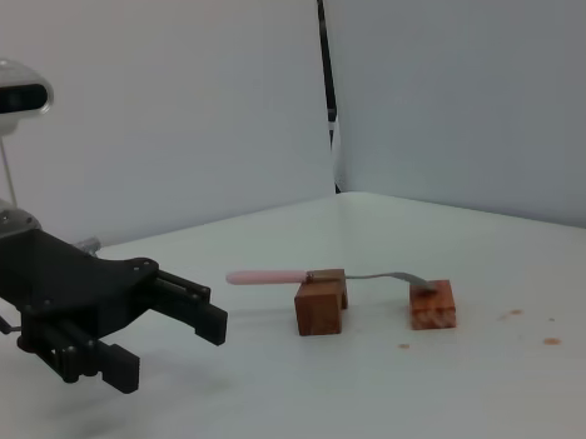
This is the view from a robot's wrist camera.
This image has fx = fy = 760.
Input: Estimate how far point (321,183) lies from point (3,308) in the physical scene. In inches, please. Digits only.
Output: 18.1
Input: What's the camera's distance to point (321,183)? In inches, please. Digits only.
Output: 39.8
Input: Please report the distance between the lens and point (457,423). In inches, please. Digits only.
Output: 15.1
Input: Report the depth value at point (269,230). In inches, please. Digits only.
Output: 34.0
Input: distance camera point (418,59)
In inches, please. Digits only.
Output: 33.6
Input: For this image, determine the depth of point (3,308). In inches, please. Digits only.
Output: 27.0
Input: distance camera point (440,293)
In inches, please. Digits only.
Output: 20.7
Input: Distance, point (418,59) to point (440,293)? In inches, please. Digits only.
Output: 15.7
